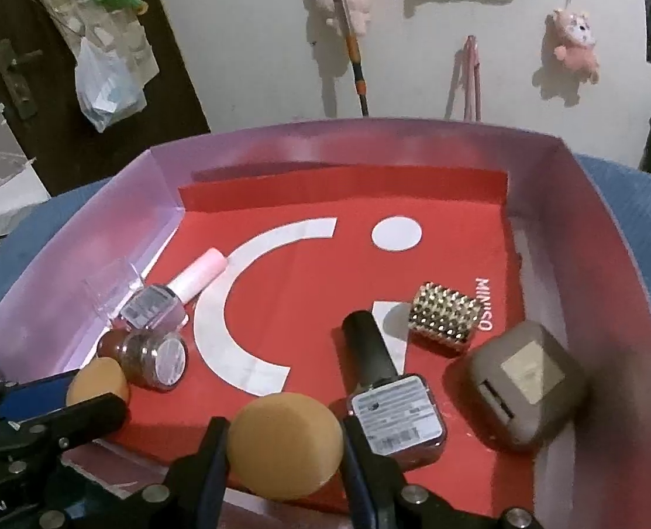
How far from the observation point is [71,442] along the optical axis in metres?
0.11

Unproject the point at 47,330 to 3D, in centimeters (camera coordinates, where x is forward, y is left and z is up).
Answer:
(18.6, 18.6, -3.6)

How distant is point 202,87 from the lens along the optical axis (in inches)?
51.91

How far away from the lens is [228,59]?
1.21 meters

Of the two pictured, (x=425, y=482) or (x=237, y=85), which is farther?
(x=237, y=85)

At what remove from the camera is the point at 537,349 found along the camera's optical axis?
13.2 centimetres

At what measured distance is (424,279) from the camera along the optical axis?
199 mm

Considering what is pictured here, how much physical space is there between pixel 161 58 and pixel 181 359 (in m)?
1.36

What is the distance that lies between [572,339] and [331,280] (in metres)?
0.14

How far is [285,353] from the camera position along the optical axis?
0.18 m

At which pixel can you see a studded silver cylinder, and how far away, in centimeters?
[445,313], 15.3 centimeters

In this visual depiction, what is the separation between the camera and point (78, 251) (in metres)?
0.21

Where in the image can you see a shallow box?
[633, 258]

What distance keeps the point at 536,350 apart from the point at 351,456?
0.309 feet

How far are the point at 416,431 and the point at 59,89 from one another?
112.0 centimetres

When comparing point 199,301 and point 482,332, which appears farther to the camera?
point 199,301

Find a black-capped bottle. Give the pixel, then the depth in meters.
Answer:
(390, 392), 0.131 meters

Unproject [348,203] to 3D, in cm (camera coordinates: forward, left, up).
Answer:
(25.9, -1.7, 4.4)

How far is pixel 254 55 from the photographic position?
118.2 centimetres

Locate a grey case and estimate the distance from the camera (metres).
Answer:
(524, 386), 0.122 metres

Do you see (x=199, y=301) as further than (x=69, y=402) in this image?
Yes
